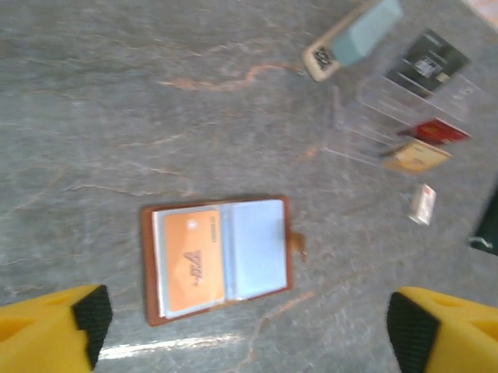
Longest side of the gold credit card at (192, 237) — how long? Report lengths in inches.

3.4 in

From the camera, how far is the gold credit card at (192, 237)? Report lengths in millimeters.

279 mm

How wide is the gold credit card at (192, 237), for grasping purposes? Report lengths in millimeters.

53 mm

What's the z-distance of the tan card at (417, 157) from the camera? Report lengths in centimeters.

41.6 cm

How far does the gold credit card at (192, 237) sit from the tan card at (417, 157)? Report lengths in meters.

0.327 m

